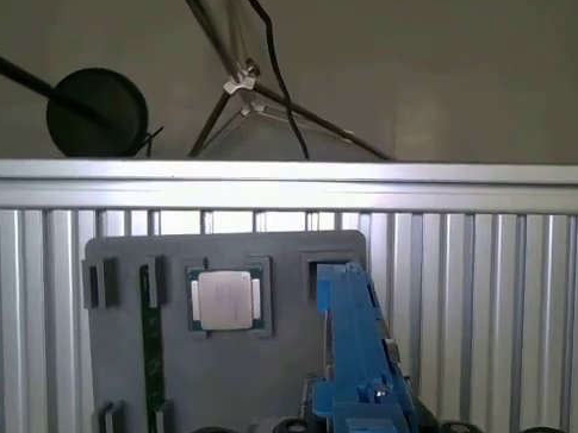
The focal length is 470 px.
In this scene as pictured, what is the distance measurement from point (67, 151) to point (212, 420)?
94.0 centimetres

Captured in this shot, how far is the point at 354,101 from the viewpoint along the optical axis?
1.162 m

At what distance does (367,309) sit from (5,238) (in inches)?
11.67

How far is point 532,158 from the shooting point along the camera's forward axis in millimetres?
1146

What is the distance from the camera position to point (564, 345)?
0.347 metres

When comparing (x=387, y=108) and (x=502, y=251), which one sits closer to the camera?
(x=502, y=251)

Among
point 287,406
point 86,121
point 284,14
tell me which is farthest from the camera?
point 284,14

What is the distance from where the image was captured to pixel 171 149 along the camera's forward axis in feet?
3.814

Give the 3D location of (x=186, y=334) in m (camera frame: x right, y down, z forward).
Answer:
(-0.074, 0.086, 0.341)

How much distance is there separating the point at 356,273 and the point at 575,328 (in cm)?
21.9

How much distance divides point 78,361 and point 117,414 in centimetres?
5.4

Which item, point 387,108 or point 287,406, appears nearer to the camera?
point 287,406

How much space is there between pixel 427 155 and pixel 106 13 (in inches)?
33.49

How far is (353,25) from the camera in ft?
3.892

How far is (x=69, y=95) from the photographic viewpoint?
43.51 inches

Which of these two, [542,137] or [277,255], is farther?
[542,137]

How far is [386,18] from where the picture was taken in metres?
1.187

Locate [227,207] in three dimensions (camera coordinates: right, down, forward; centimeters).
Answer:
(-4.6, -0.6, 36.1)

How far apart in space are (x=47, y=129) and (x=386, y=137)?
0.817 meters

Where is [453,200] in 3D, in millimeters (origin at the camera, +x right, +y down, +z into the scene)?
(126, -12, 355)

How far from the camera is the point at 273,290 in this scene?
344 mm

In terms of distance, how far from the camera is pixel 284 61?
117.7 cm

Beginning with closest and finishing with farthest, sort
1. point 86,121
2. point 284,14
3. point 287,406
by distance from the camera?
point 287,406
point 86,121
point 284,14
